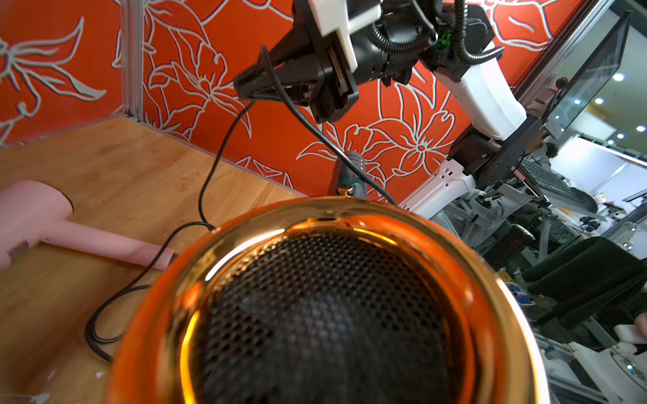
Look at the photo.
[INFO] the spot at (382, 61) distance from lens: 23.9 cm
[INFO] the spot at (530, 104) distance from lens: 61.9 cm
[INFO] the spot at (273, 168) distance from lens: 79.1 cm
